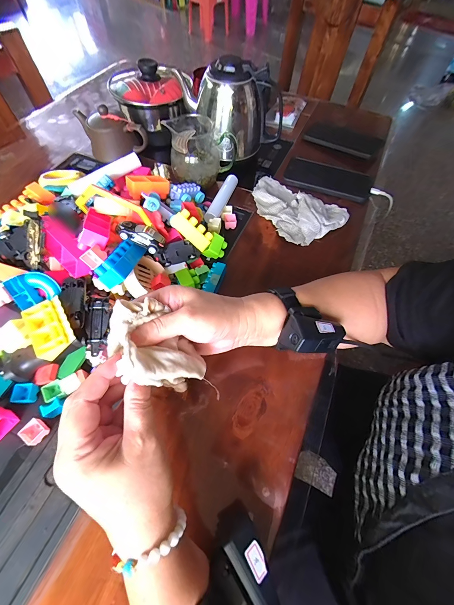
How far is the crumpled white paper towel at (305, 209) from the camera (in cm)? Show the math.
Opposite edges: (253, 189), (343, 226)
Actual size ≈ 17.7 cm
Size in pixels = √((343 − 253)² + (226 − 189)²) = 97 px
Focal length ≈ 260 px
Distance from the camera = focal length × actual size / size in pixels = 260 × 17.7 / 97 = 47.4 cm
